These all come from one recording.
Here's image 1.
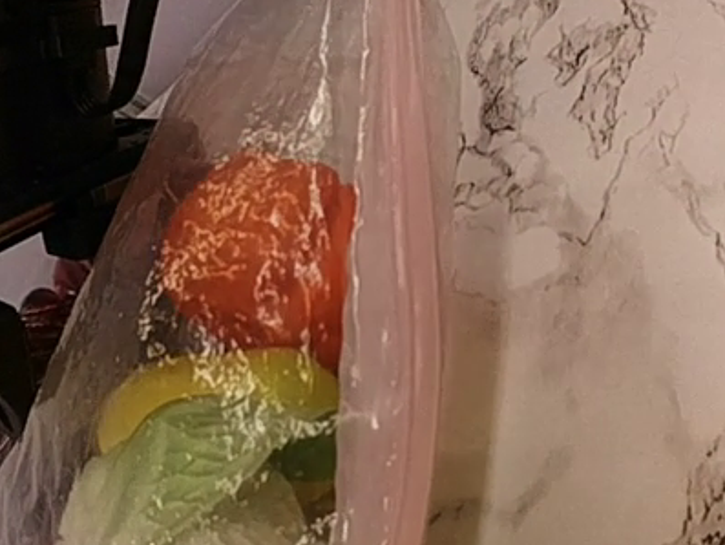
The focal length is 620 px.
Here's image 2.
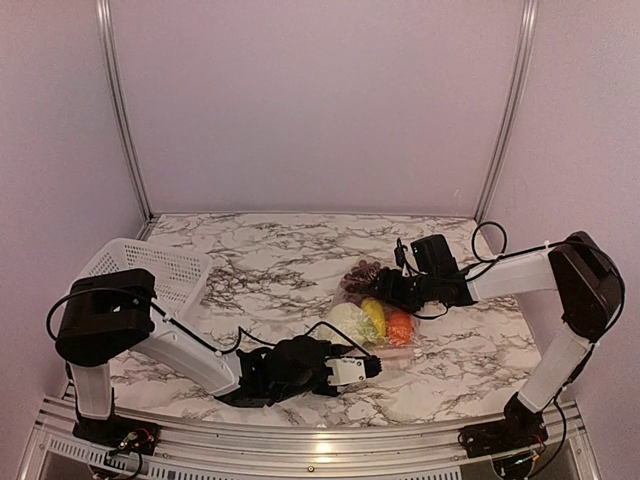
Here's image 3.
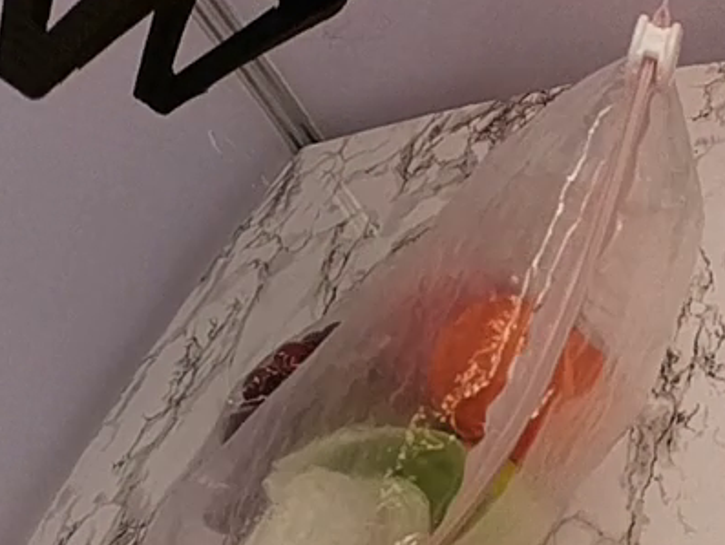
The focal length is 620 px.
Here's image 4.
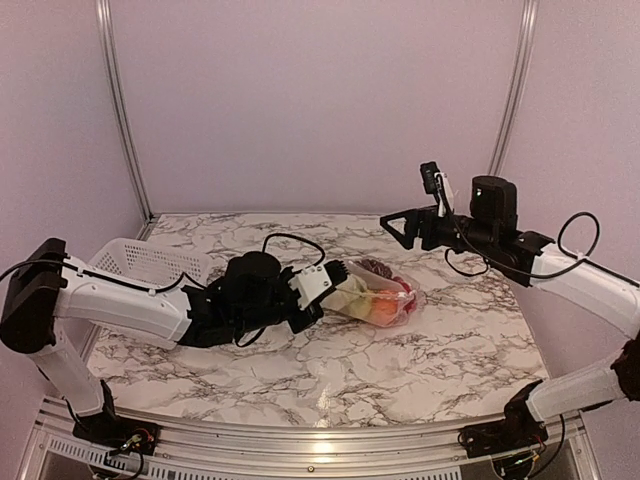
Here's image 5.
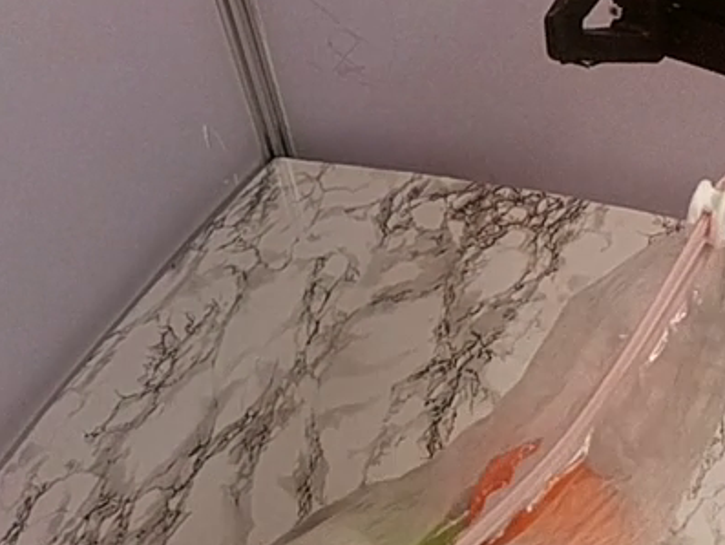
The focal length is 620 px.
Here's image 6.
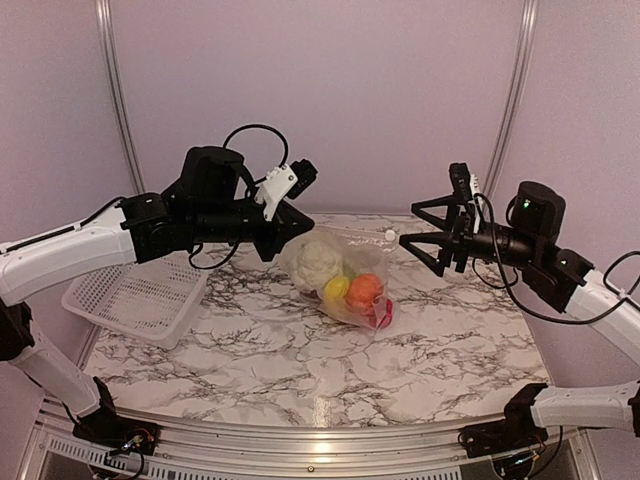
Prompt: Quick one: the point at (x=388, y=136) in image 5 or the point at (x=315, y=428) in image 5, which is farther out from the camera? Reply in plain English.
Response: That would be the point at (x=388, y=136) in image 5.

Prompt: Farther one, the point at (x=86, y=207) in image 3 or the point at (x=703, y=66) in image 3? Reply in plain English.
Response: the point at (x=86, y=207) in image 3

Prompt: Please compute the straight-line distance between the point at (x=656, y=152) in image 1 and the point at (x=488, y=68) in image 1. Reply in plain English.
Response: It's about 0.100 m.

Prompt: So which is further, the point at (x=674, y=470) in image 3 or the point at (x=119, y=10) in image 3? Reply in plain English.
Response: Farther: the point at (x=674, y=470) in image 3

